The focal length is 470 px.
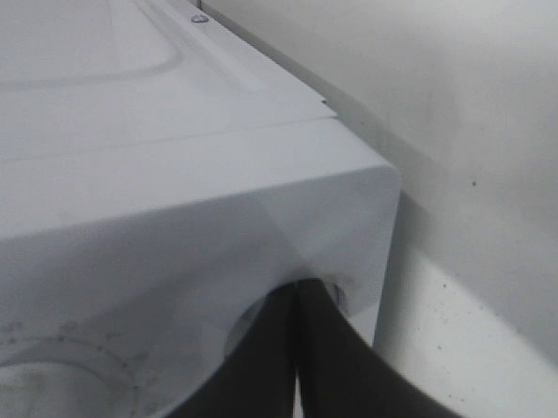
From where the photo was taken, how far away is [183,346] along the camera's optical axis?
0.106 meters

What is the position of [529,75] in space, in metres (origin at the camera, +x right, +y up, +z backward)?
(0.052, 0.028, -0.096)

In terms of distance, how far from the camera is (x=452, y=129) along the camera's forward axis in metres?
0.118

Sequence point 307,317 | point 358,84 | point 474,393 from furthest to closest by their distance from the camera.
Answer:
point 358,84 → point 474,393 → point 307,317

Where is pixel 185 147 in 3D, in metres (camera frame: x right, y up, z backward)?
(-0.022, 0.015, -0.112)

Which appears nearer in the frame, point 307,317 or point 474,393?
point 307,317

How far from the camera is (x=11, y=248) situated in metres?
0.082

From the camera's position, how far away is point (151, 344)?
0.333 ft

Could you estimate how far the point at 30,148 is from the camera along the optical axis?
104 mm

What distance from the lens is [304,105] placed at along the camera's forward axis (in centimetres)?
14.2

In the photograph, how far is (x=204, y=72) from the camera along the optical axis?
6.33 inches

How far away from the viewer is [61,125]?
0.378 ft

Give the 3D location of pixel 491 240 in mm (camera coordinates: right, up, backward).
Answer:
(50, -7, -111)

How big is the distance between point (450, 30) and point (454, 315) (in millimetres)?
75

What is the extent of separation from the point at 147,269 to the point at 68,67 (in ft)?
0.300

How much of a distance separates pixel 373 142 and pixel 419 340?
2.50 inches

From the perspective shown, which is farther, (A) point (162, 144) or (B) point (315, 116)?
(B) point (315, 116)

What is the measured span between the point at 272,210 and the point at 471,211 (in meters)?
0.050

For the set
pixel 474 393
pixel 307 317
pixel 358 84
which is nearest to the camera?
pixel 307 317

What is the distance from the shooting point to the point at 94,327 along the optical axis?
0.094 m

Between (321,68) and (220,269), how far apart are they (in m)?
0.104

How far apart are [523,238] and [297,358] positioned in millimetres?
55

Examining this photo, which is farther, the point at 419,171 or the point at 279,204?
the point at 419,171
